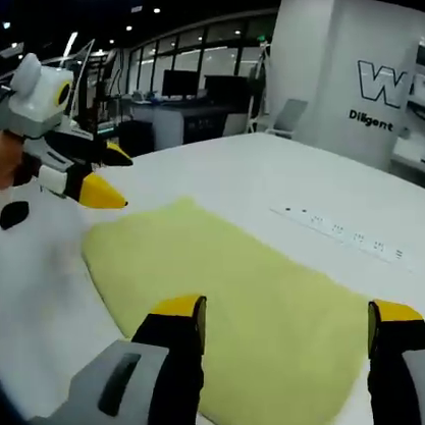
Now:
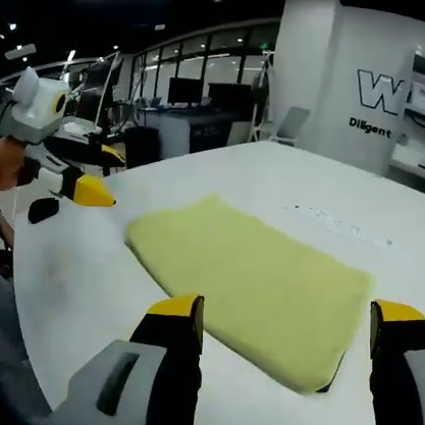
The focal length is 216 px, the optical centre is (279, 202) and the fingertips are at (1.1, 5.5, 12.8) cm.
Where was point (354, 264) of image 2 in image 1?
[353, 286]
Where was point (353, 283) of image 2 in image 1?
[354, 314]
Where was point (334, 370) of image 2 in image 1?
out of view
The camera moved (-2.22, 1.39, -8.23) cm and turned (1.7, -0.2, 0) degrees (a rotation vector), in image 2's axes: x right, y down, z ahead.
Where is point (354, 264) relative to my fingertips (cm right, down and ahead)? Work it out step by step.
In image 1: (353, 286)
Lens distortion: significant, but it mostly cancels in the depth
Corrected for the turn = (353, 286) rotated by (-1.7, 0.2, 0) degrees = (355, 294)
Disparity in y = 294 - 264 = 30 px
Pixels from centre = 294 - 202 = 92 px
Depth = (focal length * move down - pixels from centre * move ahead) / disparity = (216 * 1.39 - 92 * (-8.23)) / 30 = (300.24 - (-757.16)) / 30 = 1057.4 / 30 = 35.2 cm
Right of the camera ~ 13.2 cm
Down from the camera ~ 10.9 cm
From the fingertips = (right, down, depth) - fingertips = (13.2, 10.9, 35.2) - (1.1, 5.5, 12.8) = (12.1, 5.4, 22.4) cm
Between the fingers? no
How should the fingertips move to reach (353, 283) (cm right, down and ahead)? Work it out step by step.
In image 1: (354, 314)
Lens distortion: too large to triangulate
Depth by eye ~ 29.5 cm
Right of the camera ~ 11.1 cm
Down from the camera ~ 12.3 cm
From the fingertips = (right, down, depth) - fingertips = (11.1, 12.3, 29.5) - (1.1, 5.5, 12.8) = (10.0, 6.8, 16.7) cm
Between the fingers? no
